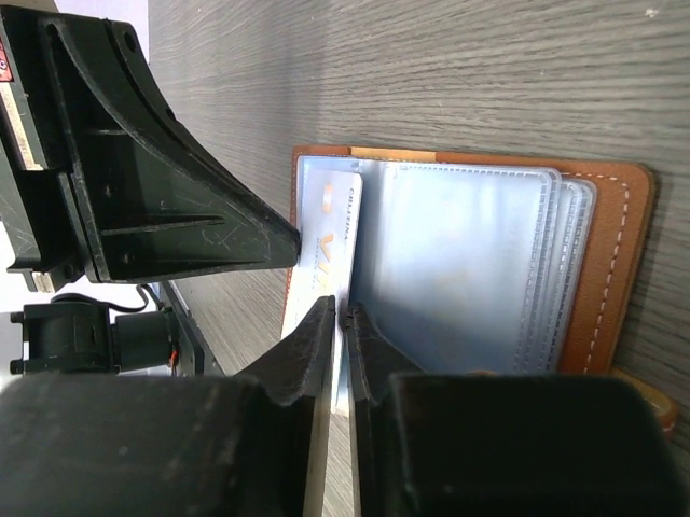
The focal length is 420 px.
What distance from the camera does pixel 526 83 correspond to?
10.2 cm

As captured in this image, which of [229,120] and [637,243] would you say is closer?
[637,243]

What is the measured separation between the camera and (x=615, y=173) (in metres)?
0.085

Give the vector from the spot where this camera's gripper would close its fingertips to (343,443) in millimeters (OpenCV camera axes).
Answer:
(1, 65, 38)

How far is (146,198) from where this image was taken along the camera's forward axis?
0.558 feet

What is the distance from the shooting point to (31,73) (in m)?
0.134

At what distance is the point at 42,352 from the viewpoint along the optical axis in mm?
380

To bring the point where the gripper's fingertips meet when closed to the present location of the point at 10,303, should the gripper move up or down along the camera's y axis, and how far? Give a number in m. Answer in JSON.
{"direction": "down", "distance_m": 0.051}

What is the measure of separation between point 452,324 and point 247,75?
0.709 ft

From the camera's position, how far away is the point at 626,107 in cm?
8.4

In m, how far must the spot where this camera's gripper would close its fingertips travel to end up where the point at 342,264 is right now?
0.017

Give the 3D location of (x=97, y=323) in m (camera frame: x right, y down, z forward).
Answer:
(-0.248, 0.065, 0.416)

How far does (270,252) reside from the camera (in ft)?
0.608

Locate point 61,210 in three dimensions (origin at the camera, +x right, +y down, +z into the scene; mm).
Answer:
(-110, -18, 161)

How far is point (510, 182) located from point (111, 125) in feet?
0.462

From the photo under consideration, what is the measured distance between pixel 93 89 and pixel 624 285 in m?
0.166

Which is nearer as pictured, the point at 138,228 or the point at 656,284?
the point at 656,284

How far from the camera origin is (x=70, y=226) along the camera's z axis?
16.5 cm

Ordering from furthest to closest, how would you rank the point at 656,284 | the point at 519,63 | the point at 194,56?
the point at 194,56 > the point at 519,63 > the point at 656,284

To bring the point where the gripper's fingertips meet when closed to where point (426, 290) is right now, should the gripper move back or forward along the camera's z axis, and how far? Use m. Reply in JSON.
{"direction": "back", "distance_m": 0.022}

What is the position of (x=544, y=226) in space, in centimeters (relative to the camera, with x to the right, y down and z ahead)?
(4.5, -0.7, 9.6)

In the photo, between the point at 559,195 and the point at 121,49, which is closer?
the point at 559,195

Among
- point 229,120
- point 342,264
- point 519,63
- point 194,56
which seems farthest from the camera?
point 194,56

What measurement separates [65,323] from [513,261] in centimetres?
43.2

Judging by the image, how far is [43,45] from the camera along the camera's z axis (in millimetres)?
137

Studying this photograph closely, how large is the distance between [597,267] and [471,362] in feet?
0.137

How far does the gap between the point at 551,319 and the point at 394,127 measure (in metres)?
0.083
